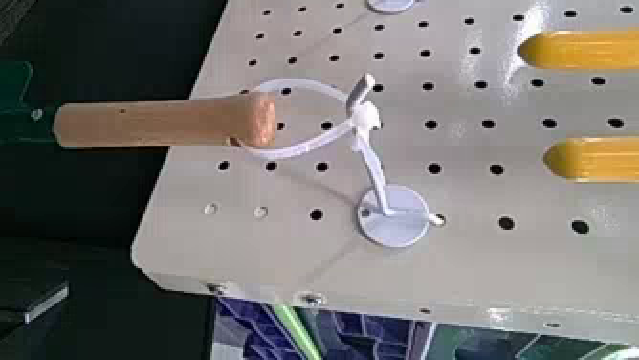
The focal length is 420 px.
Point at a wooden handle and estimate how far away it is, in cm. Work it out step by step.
Location: (230, 119)
Endpoints: (165, 103), (165, 145)
Size in pixels = 145 - 103 = 42 px
Actual size ~ 1.5 cm
Depth = focal length * actual size / size in pixels = 420 * 1.5 / 42 = 15.0 cm
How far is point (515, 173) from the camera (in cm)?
20.0
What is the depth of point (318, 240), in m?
0.201
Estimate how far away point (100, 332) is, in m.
0.240
